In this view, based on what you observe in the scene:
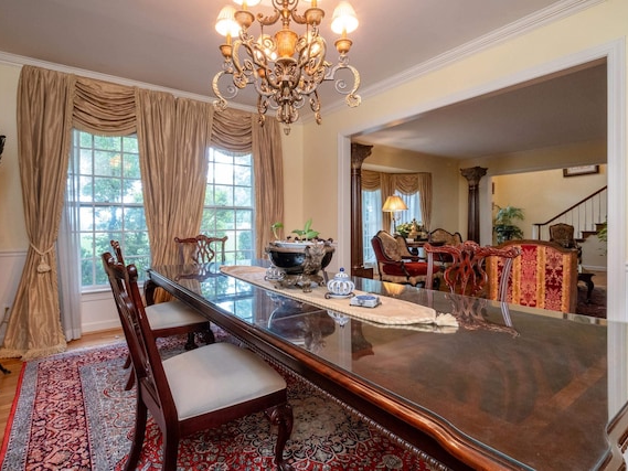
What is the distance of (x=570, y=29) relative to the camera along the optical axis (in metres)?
2.32

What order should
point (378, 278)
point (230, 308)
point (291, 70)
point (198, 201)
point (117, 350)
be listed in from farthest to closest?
1. point (378, 278)
2. point (198, 201)
3. point (117, 350)
4. point (291, 70)
5. point (230, 308)

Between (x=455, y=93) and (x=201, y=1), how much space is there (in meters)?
2.10

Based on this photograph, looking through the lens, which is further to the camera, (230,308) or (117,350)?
(117,350)

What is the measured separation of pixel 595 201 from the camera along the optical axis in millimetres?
8376

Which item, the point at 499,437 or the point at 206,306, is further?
the point at 206,306

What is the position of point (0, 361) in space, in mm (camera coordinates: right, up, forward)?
(-2479, -994, 2620)

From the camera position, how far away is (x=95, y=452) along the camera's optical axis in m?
1.56

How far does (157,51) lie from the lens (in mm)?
2831

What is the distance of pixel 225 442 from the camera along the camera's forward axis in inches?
64.6

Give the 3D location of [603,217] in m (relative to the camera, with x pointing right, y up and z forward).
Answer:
(6.81, 0.42, 8.23)

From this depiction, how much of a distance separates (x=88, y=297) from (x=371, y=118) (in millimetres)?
3421

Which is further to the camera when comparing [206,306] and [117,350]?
[117,350]

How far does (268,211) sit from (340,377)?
11.8 feet

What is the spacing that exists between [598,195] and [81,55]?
1037cm

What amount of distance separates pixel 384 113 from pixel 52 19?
2862mm

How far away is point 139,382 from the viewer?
1363 millimetres

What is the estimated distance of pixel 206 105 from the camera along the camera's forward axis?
12.5 feet

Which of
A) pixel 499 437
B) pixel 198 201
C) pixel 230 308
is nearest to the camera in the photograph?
pixel 499 437

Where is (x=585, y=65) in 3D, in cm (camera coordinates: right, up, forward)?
(179, 112, 230)

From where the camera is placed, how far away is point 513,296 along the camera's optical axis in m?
2.22

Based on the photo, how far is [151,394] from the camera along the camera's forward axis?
4.12ft

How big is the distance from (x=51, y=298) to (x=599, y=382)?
3644 millimetres
